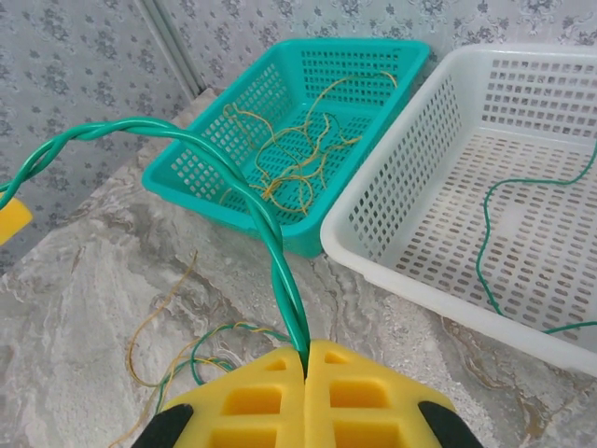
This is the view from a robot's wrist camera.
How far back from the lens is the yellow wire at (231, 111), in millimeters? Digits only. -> 545
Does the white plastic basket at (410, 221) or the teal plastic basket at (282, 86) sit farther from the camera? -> teal plastic basket
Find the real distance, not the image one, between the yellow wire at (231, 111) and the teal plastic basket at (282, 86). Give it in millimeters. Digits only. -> 118
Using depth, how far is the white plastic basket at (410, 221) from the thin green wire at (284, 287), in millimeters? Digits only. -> 357
